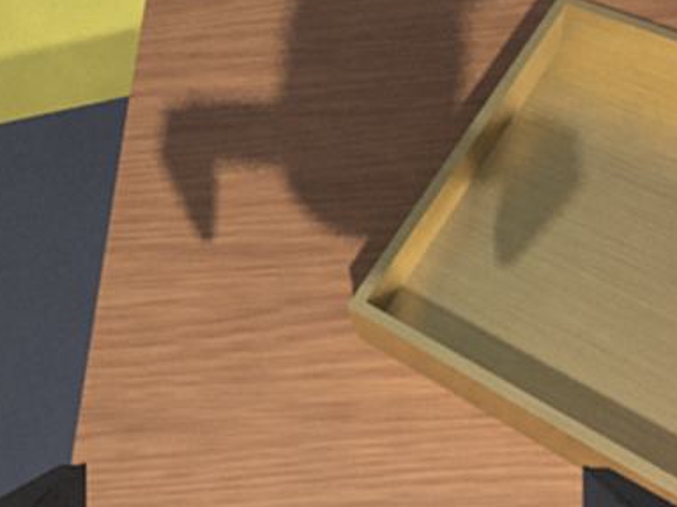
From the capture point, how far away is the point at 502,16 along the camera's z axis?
0.370m

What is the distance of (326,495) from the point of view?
281 mm

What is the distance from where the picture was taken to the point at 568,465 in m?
0.273

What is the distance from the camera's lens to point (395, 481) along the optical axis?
0.279m

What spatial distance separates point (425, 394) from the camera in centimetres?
29.2

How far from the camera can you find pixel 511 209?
0.318 metres

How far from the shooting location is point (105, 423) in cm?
30.5
